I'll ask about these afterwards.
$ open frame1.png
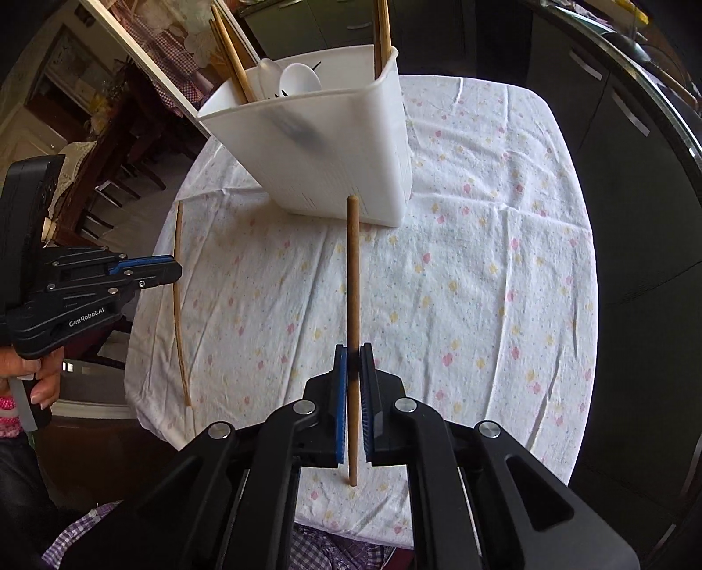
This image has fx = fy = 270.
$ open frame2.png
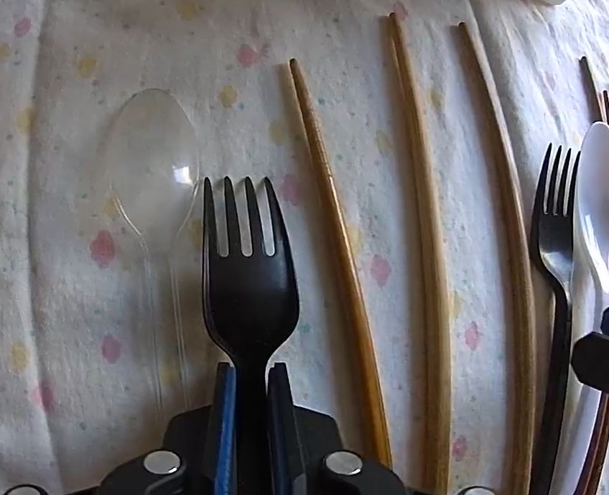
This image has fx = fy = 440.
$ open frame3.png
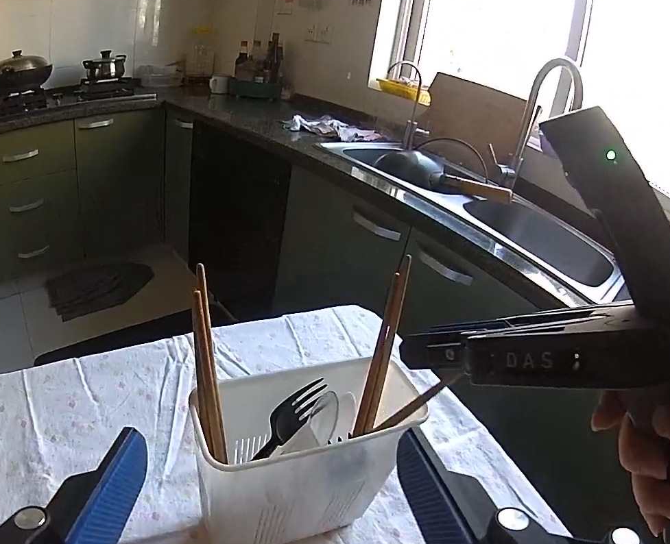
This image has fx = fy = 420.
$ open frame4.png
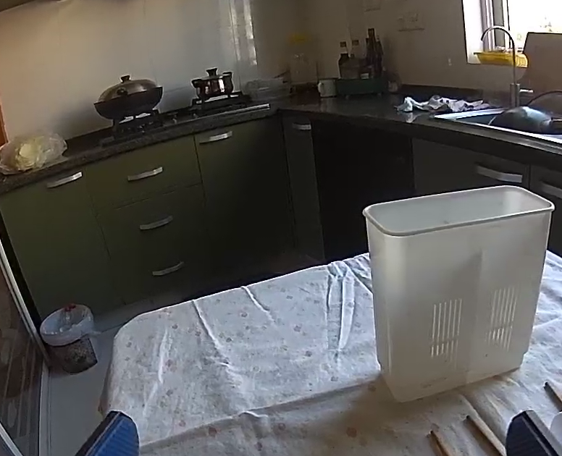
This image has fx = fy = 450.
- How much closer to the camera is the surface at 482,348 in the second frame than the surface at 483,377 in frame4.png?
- 201 millimetres.
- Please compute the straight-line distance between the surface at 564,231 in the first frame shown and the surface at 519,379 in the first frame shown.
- Approximately 152 millimetres.
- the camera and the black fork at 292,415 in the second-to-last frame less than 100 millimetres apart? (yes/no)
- No.
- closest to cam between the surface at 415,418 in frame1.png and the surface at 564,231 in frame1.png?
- The surface at 415,418 in frame1.png.
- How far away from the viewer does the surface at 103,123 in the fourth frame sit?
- Approximately 2171 millimetres.
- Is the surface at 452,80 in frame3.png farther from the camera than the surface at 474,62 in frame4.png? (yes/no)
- No.
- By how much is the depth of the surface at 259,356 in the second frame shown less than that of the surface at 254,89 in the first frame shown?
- 53 millimetres.
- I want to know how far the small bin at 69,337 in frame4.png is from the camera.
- Approximately 1606 millimetres.
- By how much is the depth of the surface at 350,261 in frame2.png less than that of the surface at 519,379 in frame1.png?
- 46 millimetres.
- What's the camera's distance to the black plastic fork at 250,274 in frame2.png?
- Approximately 121 millimetres.
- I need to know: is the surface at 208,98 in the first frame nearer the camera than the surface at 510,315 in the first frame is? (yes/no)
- No.
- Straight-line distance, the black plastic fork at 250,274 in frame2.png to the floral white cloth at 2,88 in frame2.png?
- Approximately 107 millimetres.
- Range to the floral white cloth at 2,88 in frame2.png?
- Approximately 118 millimetres.
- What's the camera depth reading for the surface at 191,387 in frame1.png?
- Approximately 266 millimetres.
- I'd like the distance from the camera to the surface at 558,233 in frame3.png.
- Approximately 1008 millimetres.
